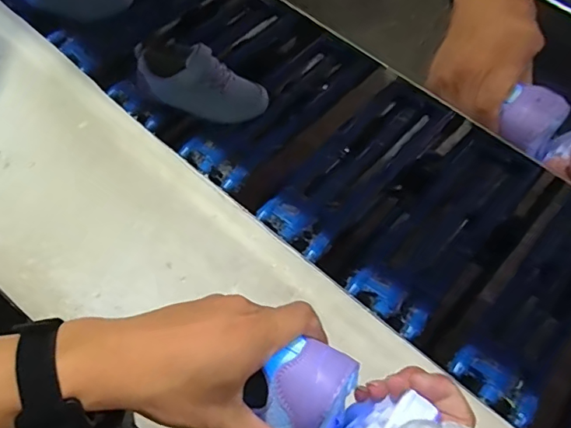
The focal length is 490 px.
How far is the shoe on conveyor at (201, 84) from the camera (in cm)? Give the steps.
Opposite edges: (135, 53), (267, 107)
Physical span ~ 18.6 cm
Apparent span = sqrt((267 - 135)**2 + (107 - 53)**2) = 143 px
Distance from the camera = focal length * physical span / apparent span = 490 * 18.6 / 143 = 63.7 cm
